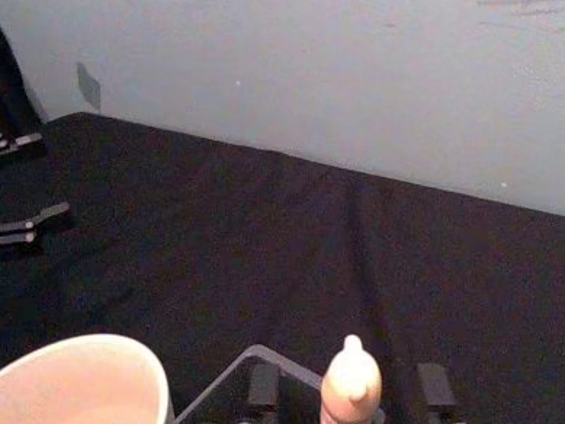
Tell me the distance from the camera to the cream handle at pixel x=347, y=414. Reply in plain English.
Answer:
Roughly 14.8 cm.
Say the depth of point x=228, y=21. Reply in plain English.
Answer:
55.3 cm from the camera.
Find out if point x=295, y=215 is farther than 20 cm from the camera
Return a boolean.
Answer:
true
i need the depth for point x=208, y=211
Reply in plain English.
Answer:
55.3 cm, roughly.
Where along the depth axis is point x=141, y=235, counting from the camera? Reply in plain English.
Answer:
Roughly 55.0 cm.
